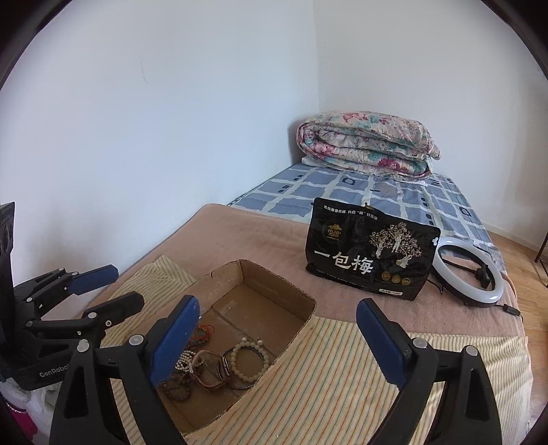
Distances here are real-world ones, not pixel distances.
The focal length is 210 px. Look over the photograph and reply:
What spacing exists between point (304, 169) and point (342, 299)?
847mm

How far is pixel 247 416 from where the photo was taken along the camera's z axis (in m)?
0.195

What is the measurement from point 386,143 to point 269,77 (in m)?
0.624

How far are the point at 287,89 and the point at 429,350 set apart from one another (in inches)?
45.43

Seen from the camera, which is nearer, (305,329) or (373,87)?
(305,329)

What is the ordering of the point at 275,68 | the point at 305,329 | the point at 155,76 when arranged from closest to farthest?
the point at 305,329, the point at 155,76, the point at 275,68

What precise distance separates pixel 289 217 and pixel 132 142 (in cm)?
47.6

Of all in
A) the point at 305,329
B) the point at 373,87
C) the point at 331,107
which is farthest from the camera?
the point at 331,107

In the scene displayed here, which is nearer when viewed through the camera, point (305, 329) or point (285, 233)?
point (305, 329)

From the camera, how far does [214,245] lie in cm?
50.4

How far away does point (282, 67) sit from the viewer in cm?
78.3

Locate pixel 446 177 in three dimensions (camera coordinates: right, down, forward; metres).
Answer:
(1.149, -0.409, 1.027)

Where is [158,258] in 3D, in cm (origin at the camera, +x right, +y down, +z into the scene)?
(-28.3, 4.8, 45.4)

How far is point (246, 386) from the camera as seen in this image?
230mm

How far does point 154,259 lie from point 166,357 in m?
0.466

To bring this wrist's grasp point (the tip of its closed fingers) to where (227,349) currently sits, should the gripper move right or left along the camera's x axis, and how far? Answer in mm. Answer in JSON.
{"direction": "left", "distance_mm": 73}

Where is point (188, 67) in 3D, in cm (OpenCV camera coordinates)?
(-24.4, -47.8, 40.5)

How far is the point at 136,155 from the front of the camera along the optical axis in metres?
0.393

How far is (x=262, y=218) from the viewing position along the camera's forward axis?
0.594 m

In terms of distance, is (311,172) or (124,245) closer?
(124,245)

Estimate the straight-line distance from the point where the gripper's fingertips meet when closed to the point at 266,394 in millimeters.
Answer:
194

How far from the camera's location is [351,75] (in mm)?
1048

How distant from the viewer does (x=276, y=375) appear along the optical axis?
0.811 ft

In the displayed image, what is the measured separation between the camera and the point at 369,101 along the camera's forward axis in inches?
43.58

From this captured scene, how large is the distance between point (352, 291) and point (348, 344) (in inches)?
4.53

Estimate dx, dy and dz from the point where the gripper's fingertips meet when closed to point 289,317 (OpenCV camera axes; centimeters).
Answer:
(2.2, 9.2, 19.6)

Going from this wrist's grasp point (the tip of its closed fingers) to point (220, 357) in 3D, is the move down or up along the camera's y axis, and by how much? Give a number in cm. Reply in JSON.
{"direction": "down", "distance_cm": 12.6}
